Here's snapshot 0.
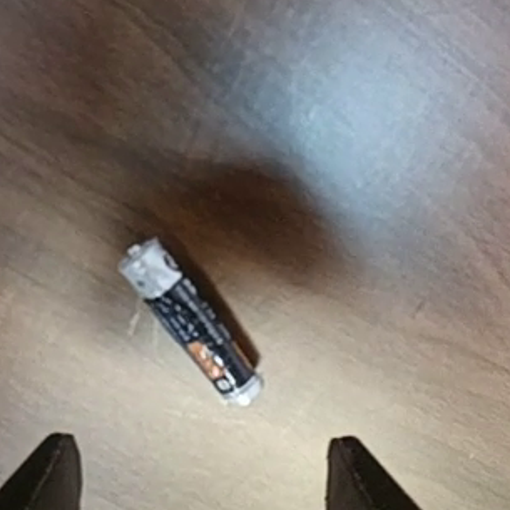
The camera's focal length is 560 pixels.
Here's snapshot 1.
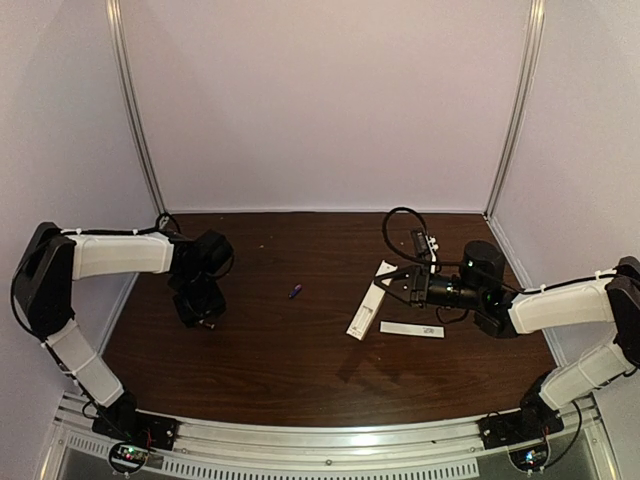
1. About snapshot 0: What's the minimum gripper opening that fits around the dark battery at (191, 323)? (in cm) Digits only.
1.0
